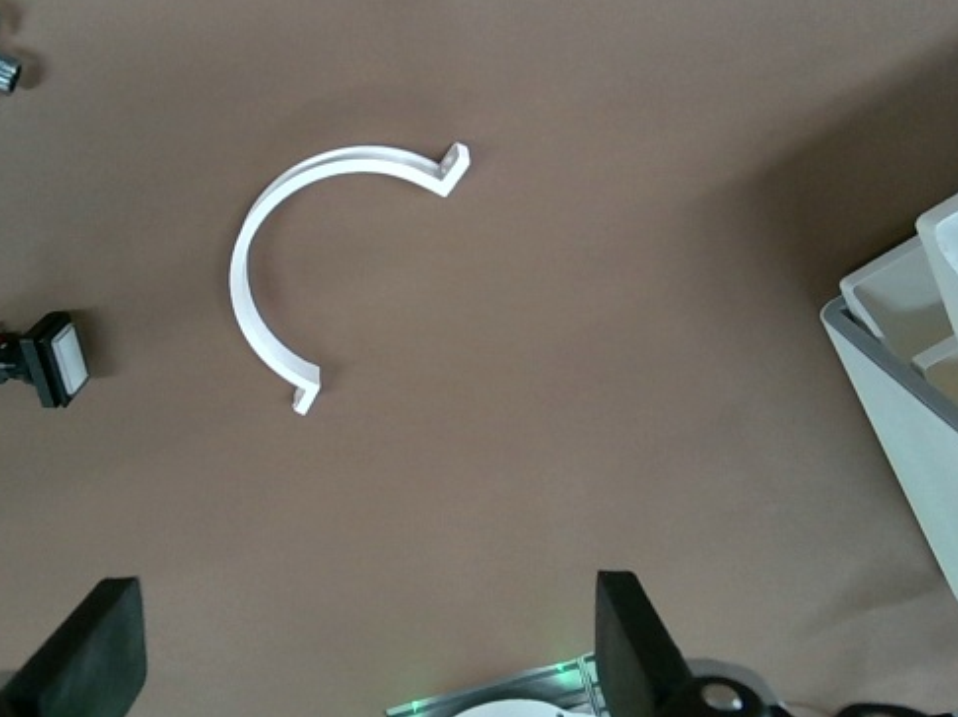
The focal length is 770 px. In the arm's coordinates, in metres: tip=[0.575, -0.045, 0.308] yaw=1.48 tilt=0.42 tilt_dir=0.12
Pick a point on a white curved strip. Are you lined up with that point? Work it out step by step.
White curved strip: pixel (391, 162)
Spot straight below the gripper: (351, 154)
Error right in the picture ≈ 0.022 m
Error up in the picture ≈ -0.004 m
Picture right, in the arm's axes = (cos(yaw), sin(yaw)) = (cos(1.48), sin(1.48)) = (0.091, 0.996)
Picture up, in the arm's axes = (-sin(yaw), cos(yaw)) = (-0.996, 0.091)
Move = error right * picture right + error up * picture up = 0.022 * (0.091, 0.996) + (-0.004) * (-0.996, 0.091) = (0.006, 0.022) m
New position = tip + move = (0.575, -0.045) + (0.006, 0.022) = (0.581, -0.023) m
Length of the move = sqrt(0.006^2 + 0.022^2) = 0.023 m
Lined up (within 0.02 m)? 0.023 >= 0.02, so no
